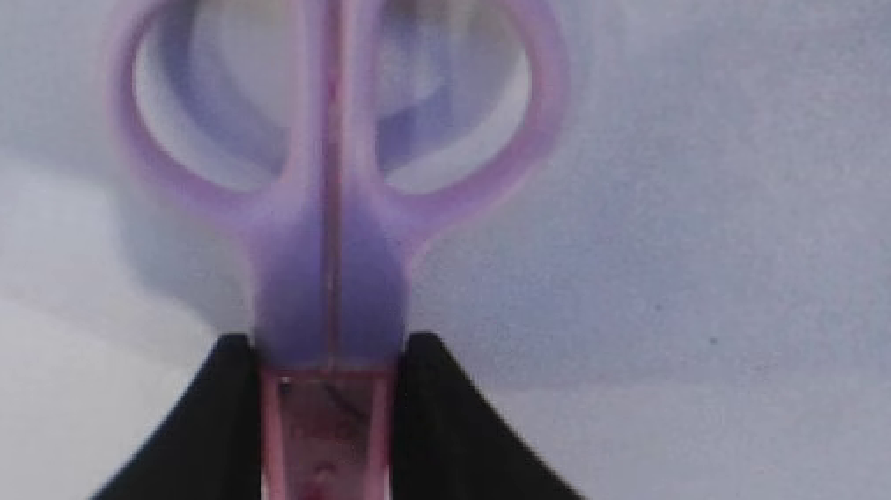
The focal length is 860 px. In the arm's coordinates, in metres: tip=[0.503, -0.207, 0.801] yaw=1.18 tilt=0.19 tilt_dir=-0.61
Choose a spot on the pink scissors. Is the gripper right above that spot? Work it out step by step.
Pink scissors: at (333, 238)
Spot straight below the gripper: (322, 360)
Gap right in the image ≈ 0.001 m
Gap up in the image ≈ 0.020 m
Image right, in the arm's axes = (cos(yaw), sin(yaw)) = (cos(1.18), sin(1.18)) = (0.381, 0.925)
Image up, in the arm's axes = (-sin(yaw), cos(yaw)) = (-0.925, 0.381)
Move = gap right × image right + gap up × image up = 0.001 × (0.381, 0.925) + 0.020 × (-0.925, 0.381) = (-0.018, 0.009) m
New position = tip + move = (0.503, -0.207) + (-0.018, 0.009) = (0.485, -0.198) m
Length of the move = √((-0.018)² + 0.009²) = 0.02012 m
Lined up (within 0.02 m)? 0.02012 ≥ 0.02, so no
